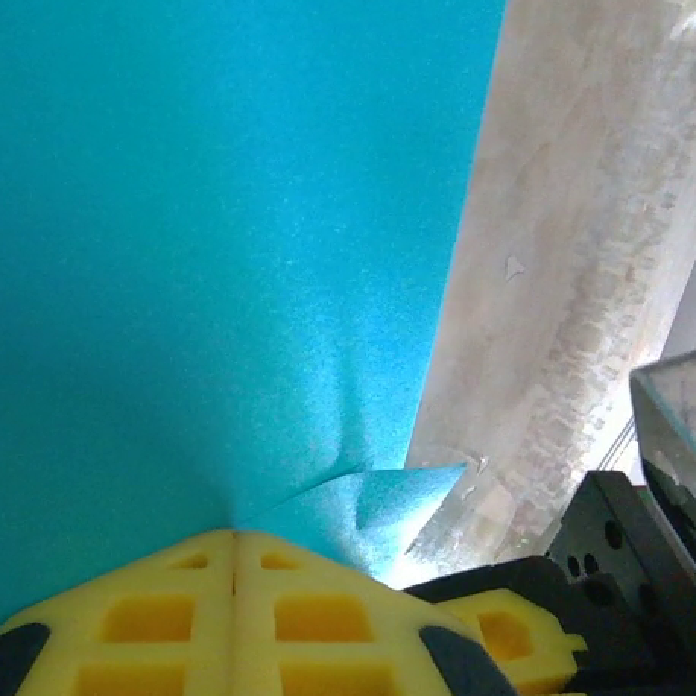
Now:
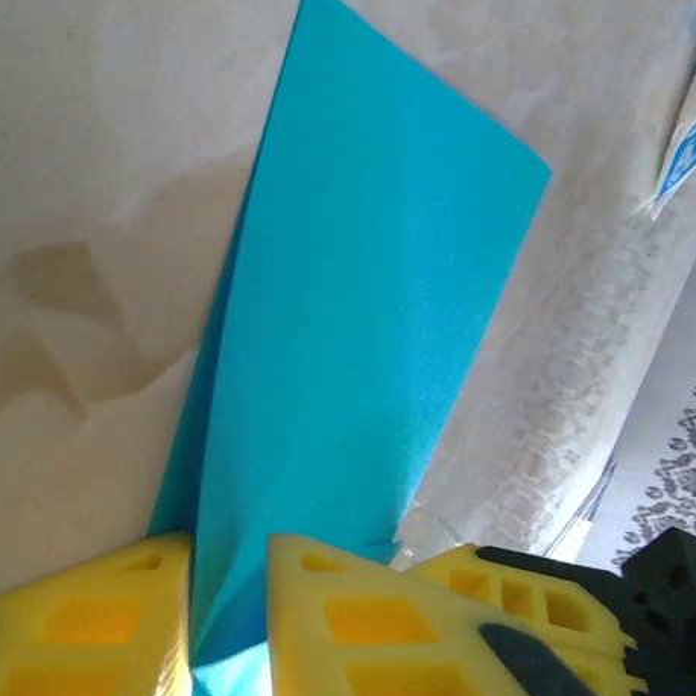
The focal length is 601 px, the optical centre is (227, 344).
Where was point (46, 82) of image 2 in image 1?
out of view
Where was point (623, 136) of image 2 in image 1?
out of view
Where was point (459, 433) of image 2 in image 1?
[465, 302]
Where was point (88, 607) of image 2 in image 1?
moved
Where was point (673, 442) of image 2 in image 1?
out of view
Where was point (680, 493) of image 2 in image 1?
out of view
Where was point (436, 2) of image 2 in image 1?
out of view
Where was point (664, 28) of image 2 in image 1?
out of view
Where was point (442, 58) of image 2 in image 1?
out of view
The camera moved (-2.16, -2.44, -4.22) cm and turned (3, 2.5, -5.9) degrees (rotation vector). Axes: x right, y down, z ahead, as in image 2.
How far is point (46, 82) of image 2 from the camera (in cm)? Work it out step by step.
Match in image 1: out of view, so can't triangulate
Depth by eye: about 5.2 cm
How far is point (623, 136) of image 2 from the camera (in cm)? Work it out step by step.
Match in image 1: out of view, so can't triangulate
Depth by eye: about 19.6 cm
